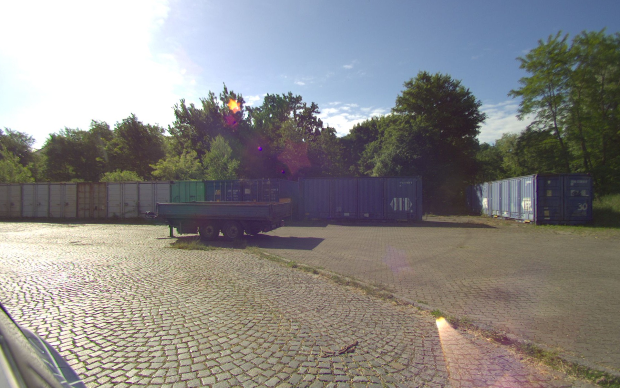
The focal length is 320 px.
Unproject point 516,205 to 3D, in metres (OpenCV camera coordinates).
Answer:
(12.47, 0.69, 19.00)

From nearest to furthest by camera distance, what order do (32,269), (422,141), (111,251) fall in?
(32,269) < (111,251) < (422,141)

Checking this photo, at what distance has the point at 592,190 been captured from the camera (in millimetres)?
15990

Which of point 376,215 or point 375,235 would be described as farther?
point 376,215

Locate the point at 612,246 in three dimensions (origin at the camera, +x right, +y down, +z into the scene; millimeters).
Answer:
(8821, 1499, 9262)

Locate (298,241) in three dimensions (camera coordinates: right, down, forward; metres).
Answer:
(-0.25, 1.67, 11.53)

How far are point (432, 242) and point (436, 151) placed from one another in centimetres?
2739

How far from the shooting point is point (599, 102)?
30048 millimetres

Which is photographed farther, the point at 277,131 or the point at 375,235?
the point at 277,131

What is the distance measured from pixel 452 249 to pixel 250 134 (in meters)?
32.1

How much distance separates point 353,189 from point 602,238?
10875 mm

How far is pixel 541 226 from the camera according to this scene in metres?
14.7

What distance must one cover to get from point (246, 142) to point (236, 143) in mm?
4250

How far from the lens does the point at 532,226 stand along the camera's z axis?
49.0 feet

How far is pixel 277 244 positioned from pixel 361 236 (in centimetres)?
368

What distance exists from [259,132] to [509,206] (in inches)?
1251

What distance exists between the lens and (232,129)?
42363 millimetres

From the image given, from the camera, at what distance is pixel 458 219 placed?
20152mm

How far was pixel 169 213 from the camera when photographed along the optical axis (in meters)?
12.1

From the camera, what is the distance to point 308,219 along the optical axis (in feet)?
63.4

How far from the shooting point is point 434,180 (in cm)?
3473

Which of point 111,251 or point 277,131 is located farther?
point 277,131

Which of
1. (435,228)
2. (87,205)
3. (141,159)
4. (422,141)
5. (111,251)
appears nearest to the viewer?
(111,251)
